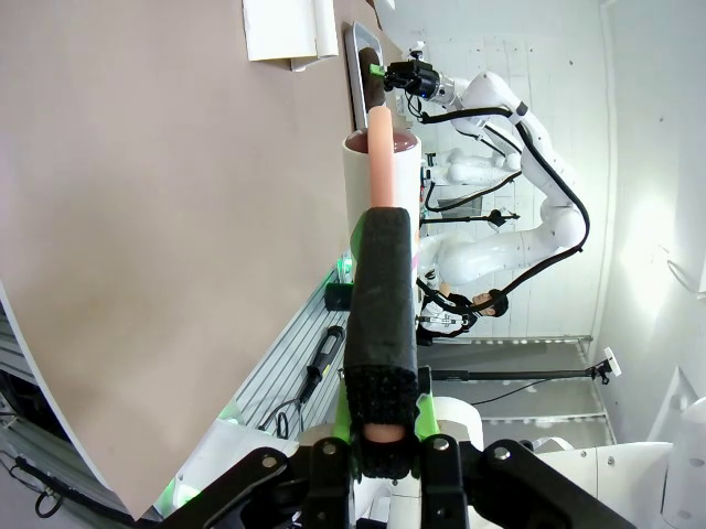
Under 0.21 metres from the camera, the surface at column 216, row 193? Answer yes or no. Answer: No.
Which one's nearer, the surface at column 300, row 428 or the surface at column 138, row 258? Answer: surface at column 138, row 258
How far does the surface at column 299, row 38 lie from the point of view of this shot (metres)? Answer: 0.422
the camera and the surface at column 520, row 66 less than 2.1 metres apart? Answer yes or no. Answer: No.
Tell me the distance between the surface at column 500, row 430 and the surface at column 299, row 38. I need it in metres. Answer: 3.418
What's the camera's distance to the surface at column 500, row 430 (metres)? Answer: 3.101
Please verify whether the lens is less than 0.4 metres from the surface at column 66, row 86. Answer yes or no. Answer: Yes.
